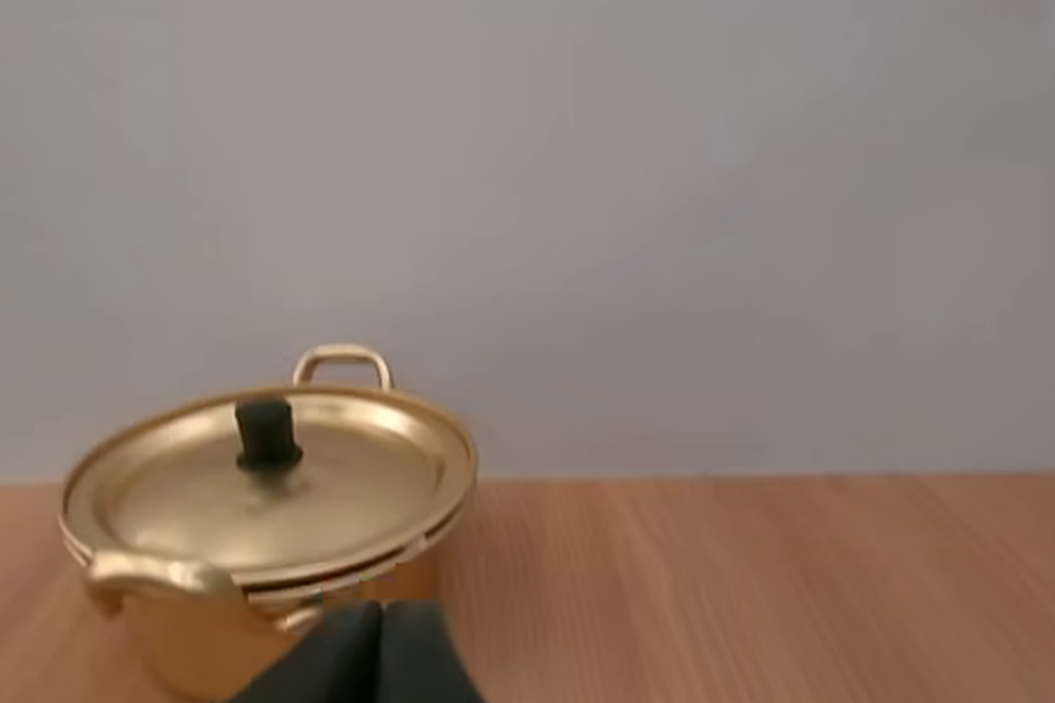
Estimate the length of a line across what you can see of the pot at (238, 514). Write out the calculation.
Physical size ≈ 16.7 cm
Edges: (96, 602), (459, 424)
Apparent size = sqrt((459 - 96)^2 + (602 - 424)^2) = 404 px
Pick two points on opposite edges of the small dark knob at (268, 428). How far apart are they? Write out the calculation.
Physical size ≈ 2.9 cm
Edges: (267, 398), (270, 471)
Apparent size = sqrt((270 - 267)^2 + (471 - 398)^2) = 73 px
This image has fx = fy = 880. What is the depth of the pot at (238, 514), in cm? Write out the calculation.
Depth = focal length * physical size / apparent size = 880 * 16.7 / 404 = 36.4 cm
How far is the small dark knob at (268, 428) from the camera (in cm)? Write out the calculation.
Depth = focal length * physical size / apparent size = 880 * 2.9 / 73 = 35.0 cm
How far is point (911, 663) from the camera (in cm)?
35.6
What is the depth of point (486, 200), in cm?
44.8
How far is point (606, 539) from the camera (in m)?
0.45
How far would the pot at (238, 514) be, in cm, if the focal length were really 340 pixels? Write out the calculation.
Depth = focal length * physical size / apparent size = 340 * 16.7 / 404 = 14.1 cm
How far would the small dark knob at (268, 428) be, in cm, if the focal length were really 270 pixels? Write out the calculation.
Depth = focal length * physical size / apparent size = 270 * 2.9 / 73 = 10.7 cm
